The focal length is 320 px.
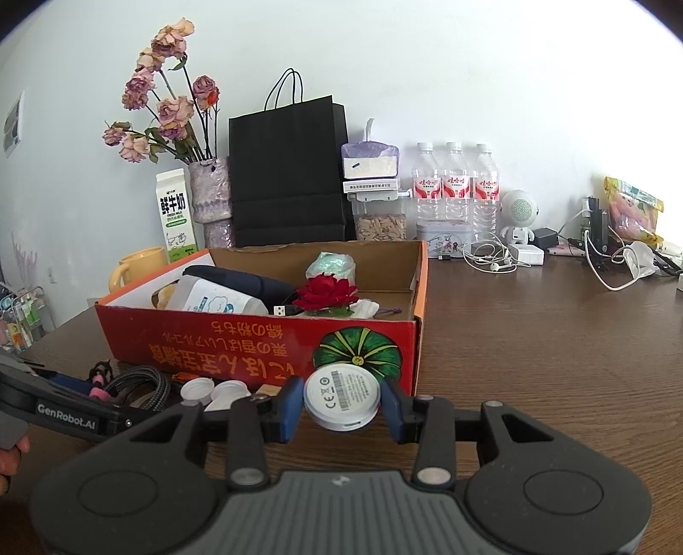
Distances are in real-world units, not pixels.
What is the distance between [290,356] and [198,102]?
0.606 m

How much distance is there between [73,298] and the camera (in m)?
1.129

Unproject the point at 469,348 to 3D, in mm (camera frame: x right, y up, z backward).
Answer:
(120, -38, -283)

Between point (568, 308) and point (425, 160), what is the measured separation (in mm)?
428

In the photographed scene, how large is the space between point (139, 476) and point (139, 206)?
1.071m

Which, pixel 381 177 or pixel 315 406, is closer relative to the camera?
pixel 315 406

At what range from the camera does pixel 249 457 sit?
0.203ft

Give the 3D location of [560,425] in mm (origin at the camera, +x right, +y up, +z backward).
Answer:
(153, -83, -173)

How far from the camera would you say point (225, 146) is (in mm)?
708

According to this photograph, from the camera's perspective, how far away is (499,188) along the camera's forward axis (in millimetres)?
606

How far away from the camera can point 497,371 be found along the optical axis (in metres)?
0.245

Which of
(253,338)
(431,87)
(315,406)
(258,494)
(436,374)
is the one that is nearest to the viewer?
(258,494)

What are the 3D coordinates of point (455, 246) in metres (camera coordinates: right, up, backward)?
(0.211, 0.114, -0.560)

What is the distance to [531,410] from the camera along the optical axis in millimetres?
193

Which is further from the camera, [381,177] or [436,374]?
[381,177]

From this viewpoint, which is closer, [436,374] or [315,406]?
[315,406]

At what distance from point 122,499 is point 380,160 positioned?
58.9cm

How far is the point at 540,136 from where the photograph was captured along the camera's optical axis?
20.98 inches

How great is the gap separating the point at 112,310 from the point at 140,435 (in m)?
0.261

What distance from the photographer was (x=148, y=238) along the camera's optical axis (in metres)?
0.881

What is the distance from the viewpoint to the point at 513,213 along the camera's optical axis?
0.572 m

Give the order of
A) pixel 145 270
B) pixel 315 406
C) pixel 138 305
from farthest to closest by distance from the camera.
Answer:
pixel 145 270 → pixel 138 305 → pixel 315 406

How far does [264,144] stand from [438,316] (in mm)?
510
